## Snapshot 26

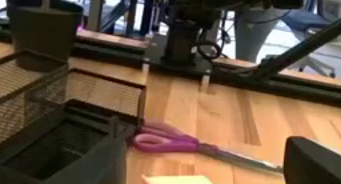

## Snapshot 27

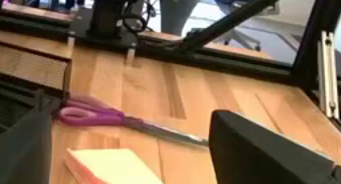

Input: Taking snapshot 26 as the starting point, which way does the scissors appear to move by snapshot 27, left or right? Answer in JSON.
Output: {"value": "left"}
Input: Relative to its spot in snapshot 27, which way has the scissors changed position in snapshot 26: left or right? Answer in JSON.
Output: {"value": "right"}
